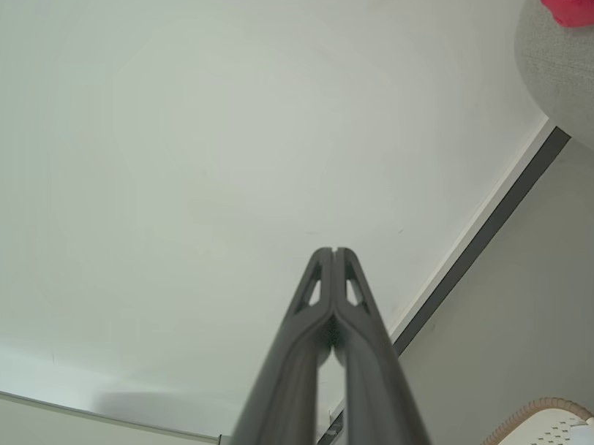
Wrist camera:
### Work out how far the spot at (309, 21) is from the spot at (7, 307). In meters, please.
Close to 0.921 meters.

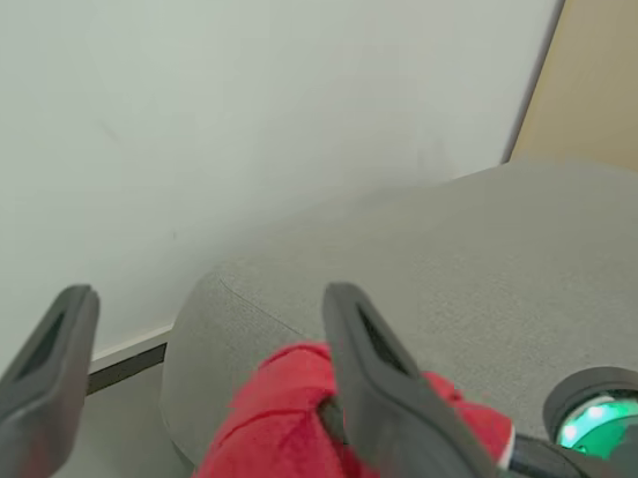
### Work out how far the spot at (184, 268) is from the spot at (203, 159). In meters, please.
Close to 0.187 meters.

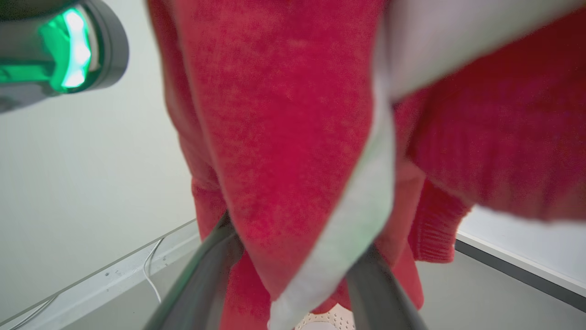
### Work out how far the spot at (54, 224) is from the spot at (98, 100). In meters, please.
Close to 0.296 meters.

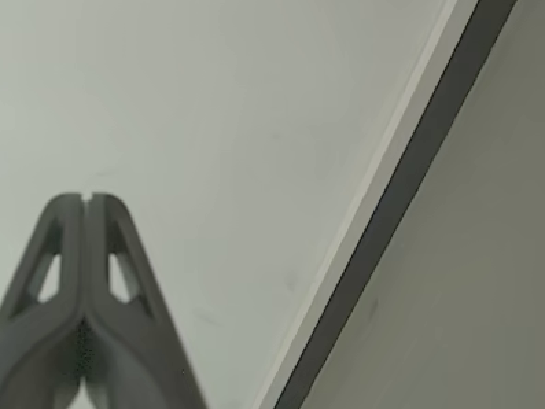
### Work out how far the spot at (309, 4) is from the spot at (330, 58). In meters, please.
Close to 0.063 meters.

